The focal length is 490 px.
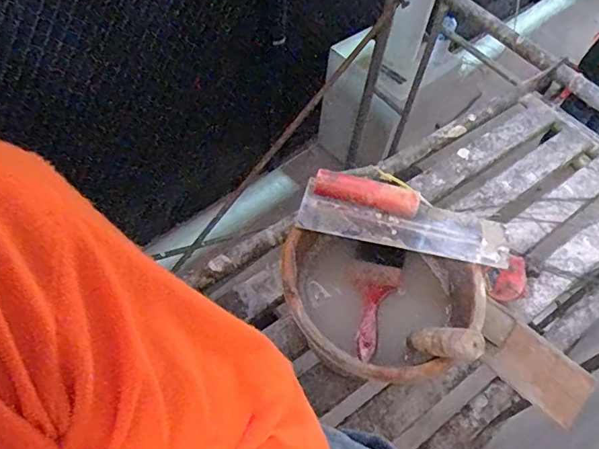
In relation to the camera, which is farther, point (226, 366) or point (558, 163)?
point (558, 163)

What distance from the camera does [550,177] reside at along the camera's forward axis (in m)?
1.034

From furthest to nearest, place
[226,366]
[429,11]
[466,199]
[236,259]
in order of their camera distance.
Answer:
1. [429,11]
2. [466,199]
3. [236,259]
4. [226,366]

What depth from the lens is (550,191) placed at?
39.88 inches

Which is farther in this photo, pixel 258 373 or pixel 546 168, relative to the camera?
pixel 546 168

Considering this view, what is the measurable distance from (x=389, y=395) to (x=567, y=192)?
0.591m

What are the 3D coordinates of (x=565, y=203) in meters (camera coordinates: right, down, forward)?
(0.547, -0.043, 1.000)

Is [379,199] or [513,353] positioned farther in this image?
[513,353]

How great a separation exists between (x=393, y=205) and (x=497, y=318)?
1.104 ft

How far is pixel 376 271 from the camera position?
74.6 centimetres

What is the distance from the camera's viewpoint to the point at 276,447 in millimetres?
295

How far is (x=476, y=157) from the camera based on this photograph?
106.0cm

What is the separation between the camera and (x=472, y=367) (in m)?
0.802

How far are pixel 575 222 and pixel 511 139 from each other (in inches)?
9.29

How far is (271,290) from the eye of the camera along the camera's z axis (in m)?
0.863

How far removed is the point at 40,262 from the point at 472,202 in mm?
940

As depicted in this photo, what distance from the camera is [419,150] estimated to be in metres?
1.054

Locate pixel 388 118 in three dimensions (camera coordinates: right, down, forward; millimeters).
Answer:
(381, -451, 2075)

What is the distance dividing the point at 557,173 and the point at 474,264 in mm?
509

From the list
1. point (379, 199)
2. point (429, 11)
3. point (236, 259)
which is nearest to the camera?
point (379, 199)

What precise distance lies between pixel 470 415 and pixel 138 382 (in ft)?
2.257

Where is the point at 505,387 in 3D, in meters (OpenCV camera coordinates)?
(0.331, 0.263, 0.782)

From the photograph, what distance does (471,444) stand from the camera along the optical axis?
88.60 inches
